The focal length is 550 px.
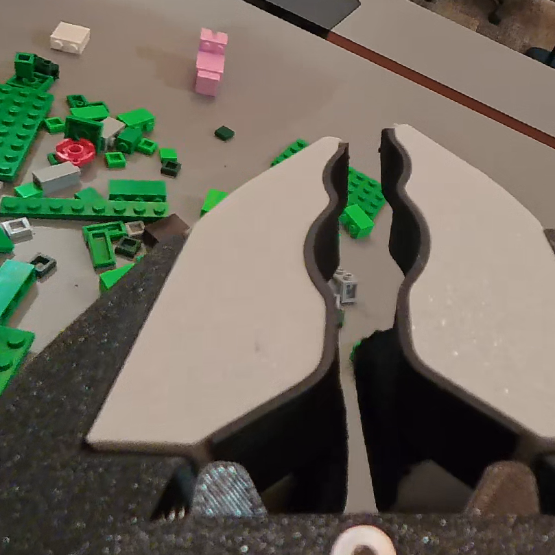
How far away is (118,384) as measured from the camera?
78mm

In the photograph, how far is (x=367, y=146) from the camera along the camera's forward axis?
0.34 m

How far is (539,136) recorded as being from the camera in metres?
0.41

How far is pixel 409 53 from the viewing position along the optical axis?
448 mm

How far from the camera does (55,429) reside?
0.245 ft

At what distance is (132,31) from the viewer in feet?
1.18

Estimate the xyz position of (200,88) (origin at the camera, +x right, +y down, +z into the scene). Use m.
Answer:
(-0.044, -0.117, 0.330)

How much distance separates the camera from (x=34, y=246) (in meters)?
0.24

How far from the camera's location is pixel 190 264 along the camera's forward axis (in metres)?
0.09
